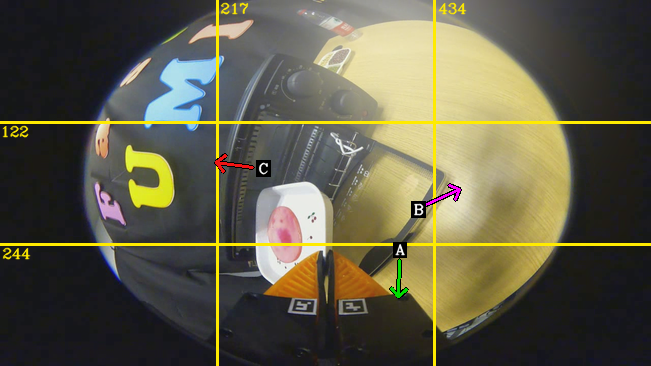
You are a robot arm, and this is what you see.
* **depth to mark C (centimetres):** 54.7
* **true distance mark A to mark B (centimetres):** 15.6
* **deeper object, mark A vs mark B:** mark B
